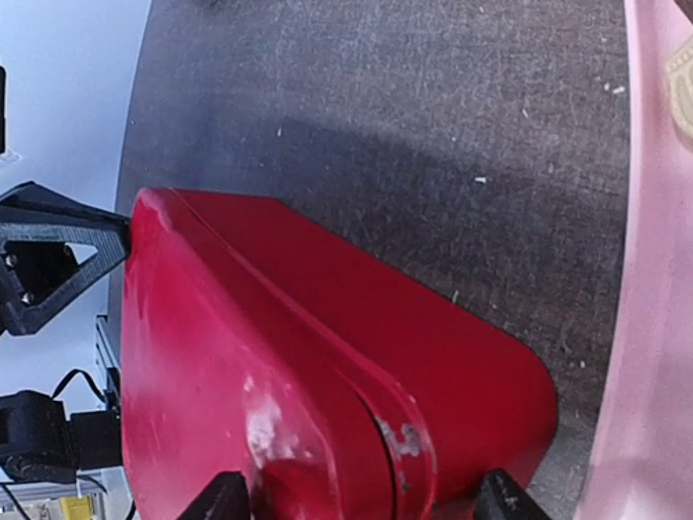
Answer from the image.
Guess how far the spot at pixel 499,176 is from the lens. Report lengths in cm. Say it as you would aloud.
thirteen centimetres

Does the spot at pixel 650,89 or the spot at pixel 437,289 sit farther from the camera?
the spot at pixel 437,289

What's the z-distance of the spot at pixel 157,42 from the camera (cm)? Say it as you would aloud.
forty-two centimetres

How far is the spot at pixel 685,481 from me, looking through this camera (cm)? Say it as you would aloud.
eight centimetres

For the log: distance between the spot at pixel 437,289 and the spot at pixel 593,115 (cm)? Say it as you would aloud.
seven centimetres

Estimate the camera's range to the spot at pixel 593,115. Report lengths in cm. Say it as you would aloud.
eleven centimetres

